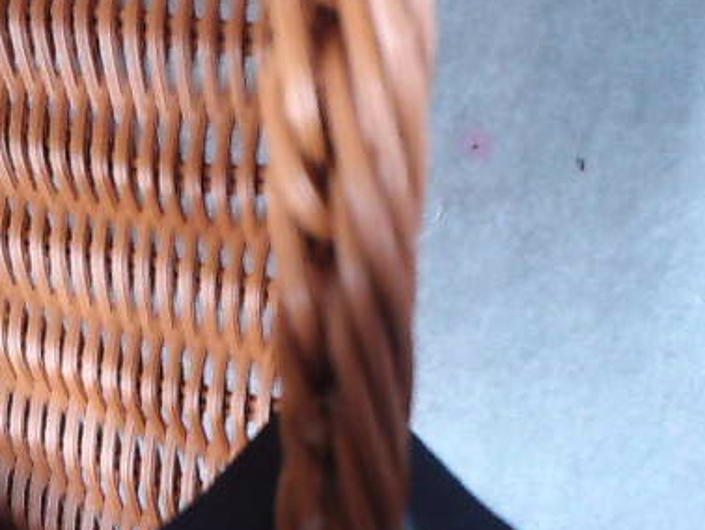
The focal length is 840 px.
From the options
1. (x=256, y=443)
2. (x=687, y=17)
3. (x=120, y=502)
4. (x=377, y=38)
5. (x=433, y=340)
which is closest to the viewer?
(x=377, y=38)

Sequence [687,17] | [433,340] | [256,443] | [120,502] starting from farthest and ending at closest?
[433,340]
[687,17]
[120,502]
[256,443]

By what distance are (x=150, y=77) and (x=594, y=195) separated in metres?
0.181

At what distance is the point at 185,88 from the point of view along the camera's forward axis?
0.168 meters

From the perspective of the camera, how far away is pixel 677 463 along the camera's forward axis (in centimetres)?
31.4

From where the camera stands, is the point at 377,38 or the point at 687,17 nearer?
the point at 377,38

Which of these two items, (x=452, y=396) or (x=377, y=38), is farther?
(x=452, y=396)

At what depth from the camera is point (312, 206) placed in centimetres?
8.3

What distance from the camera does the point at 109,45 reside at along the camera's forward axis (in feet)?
0.569

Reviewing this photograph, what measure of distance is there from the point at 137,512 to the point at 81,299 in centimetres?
4.8

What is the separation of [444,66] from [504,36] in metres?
0.023

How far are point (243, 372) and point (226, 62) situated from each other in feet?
0.202

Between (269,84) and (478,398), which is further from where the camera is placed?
(478,398)

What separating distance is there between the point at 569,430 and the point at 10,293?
8.27 inches

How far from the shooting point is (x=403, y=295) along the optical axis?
0.084m

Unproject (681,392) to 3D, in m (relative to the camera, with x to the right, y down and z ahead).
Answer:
(0.120, 0.047, 0.309)

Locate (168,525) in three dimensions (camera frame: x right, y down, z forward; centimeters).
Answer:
(-1.9, 2.7, 8.8)

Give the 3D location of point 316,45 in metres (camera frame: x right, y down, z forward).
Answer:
(-0.003, -0.021, 0.080)

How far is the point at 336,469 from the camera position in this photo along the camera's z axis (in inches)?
3.49

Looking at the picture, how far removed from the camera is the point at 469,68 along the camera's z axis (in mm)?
297

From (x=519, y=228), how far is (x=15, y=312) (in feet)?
0.589

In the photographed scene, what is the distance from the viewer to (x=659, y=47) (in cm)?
28.7

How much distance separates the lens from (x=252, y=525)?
8.9cm
